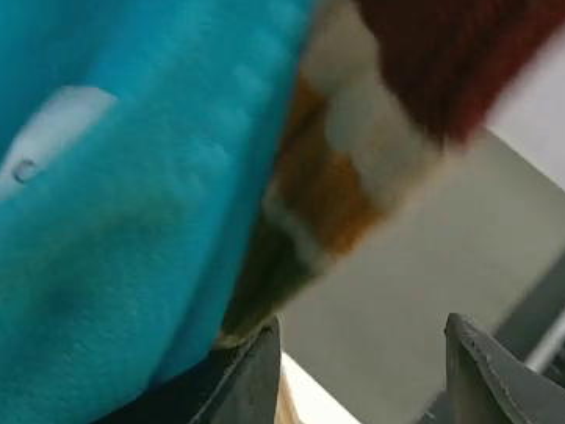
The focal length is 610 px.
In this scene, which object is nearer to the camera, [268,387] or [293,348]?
[268,387]

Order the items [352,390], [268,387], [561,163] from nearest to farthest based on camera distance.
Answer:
[268,387] → [352,390] → [561,163]

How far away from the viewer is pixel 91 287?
0.098 m

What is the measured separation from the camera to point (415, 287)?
51.1cm

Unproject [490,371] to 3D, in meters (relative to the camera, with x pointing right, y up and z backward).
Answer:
(0.036, -0.027, -0.100)

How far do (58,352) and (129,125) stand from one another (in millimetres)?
37

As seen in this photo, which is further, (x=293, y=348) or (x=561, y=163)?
(x=561, y=163)

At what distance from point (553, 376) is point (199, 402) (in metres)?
0.342

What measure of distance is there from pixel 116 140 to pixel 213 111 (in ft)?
0.051

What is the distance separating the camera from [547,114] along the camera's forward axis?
2.112 ft

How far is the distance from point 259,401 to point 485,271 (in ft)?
1.518

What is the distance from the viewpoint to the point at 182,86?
97 mm

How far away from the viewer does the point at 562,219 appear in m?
0.616

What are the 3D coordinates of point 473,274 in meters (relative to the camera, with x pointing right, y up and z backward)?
(0.173, -0.057, -0.536)

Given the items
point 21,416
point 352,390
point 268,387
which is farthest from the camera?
point 352,390

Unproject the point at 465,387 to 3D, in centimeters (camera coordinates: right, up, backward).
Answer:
(3.6, -3.5, -11.6)

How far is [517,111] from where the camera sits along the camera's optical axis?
2.155 ft

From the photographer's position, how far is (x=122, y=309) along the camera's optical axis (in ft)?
0.328

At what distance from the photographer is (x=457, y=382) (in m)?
0.129

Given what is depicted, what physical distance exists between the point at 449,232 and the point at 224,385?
1.613ft

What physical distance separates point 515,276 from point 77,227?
520 mm

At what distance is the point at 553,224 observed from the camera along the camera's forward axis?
0.606 metres

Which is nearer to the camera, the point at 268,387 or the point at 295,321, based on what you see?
the point at 268,387
